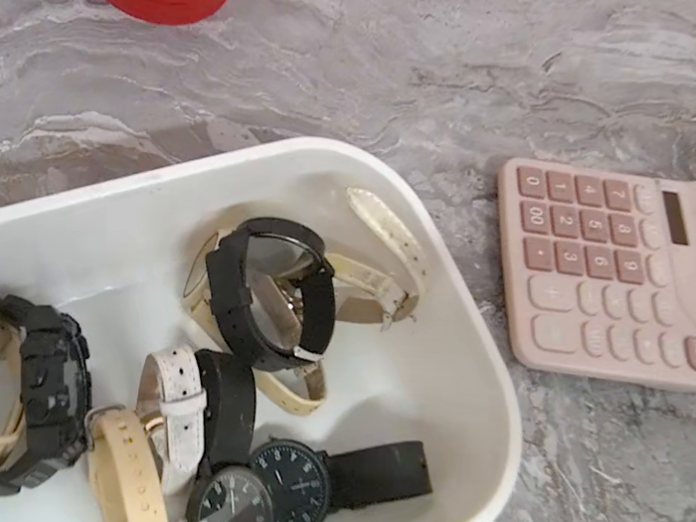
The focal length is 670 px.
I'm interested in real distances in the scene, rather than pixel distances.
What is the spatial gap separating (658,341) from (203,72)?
27.2 cm

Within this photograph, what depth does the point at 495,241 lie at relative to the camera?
1.292 ft

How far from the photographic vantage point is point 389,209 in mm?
297

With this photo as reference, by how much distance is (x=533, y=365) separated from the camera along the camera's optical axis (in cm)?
35.7

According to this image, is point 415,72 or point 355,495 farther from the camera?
point 415,72

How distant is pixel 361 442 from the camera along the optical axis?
1.017 ft

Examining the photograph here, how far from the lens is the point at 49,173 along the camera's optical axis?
0.983ft

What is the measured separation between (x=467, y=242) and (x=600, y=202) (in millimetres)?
79

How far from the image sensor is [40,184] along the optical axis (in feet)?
0.969

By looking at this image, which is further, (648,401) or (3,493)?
(648,401)

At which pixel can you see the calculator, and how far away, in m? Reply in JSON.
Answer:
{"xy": [611, 279], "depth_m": 0.390}

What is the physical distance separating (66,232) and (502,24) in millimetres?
331

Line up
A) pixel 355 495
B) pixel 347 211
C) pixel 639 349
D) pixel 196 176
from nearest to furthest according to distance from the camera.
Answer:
1. pixel 196 176
2. pixel 355 495
3. pixel 347 211
4. pixel 639 349

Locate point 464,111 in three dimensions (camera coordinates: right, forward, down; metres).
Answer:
(0.064, 0.424, -0.081)

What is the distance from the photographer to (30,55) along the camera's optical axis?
12.64 inches

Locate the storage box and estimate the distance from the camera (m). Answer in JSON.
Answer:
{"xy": [436, 350], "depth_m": 0.297}

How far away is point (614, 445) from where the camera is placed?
37.1 centimetres

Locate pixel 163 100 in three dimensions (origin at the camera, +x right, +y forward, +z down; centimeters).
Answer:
(-9.8, 34.2, -7.8)

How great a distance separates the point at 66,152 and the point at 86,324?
0.282 ft
